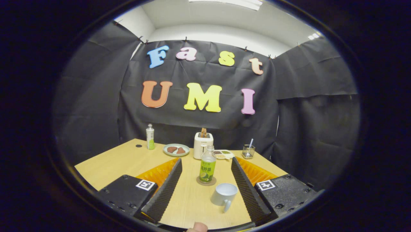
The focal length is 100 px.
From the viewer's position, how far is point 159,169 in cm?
10.4

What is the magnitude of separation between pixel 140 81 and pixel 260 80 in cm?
132.8

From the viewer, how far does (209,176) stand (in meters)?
0.384

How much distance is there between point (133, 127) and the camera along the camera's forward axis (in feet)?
2.760

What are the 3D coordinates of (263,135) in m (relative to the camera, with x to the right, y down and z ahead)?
(0.618, 0.227, 1.032)

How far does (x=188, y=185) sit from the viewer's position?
0.343 metres

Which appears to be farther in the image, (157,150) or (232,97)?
(232,97)

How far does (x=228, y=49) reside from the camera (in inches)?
39.45

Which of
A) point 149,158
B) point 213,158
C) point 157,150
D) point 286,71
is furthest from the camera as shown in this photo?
point 286,71

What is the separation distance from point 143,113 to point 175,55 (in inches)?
31.30

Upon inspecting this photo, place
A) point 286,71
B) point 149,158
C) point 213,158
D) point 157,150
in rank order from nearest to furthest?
1. point 213,158
2. point 149,158
3. point 157,150
4. point 286,71

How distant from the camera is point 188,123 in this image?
933 millimetres

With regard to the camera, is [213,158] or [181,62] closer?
[213,158]

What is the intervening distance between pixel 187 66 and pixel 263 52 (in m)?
1.185

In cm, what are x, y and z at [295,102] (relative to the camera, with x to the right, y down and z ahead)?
(90.6, -19.0, 78.4)

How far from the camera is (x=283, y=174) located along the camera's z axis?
39.8 cm

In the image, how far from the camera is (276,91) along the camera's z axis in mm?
1041

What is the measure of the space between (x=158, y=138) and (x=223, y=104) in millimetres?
730

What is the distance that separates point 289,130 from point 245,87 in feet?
2.385

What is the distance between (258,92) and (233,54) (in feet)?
2.043

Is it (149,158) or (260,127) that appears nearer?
(149,158)

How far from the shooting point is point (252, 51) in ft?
3.433

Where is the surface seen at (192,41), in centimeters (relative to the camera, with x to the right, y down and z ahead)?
(-20.1, -110.0, 93.7)
